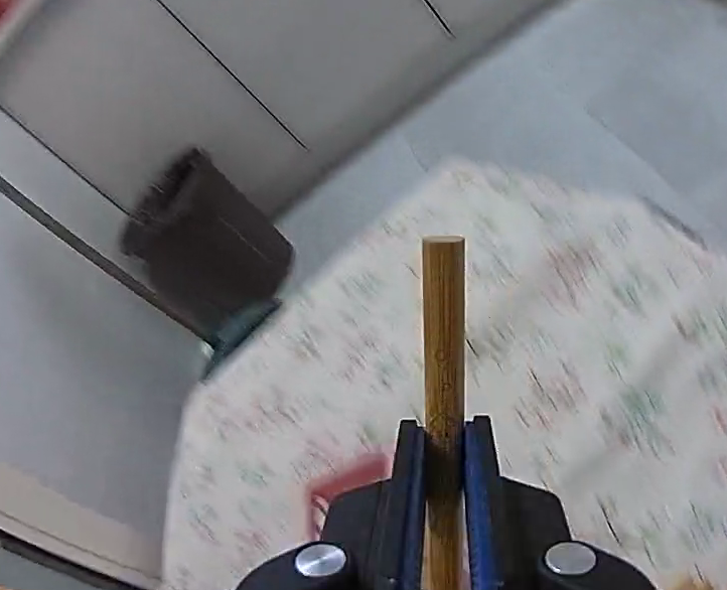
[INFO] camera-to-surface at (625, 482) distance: 36 centimetres
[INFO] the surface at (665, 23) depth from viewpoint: 99 centimetres
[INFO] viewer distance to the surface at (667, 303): 41 centimetres
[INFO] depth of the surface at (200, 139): 130 centimetres
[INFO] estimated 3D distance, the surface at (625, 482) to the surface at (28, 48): 129 centimetres
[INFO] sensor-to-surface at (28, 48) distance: 108 centimetres
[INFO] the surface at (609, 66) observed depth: 102 centimetres
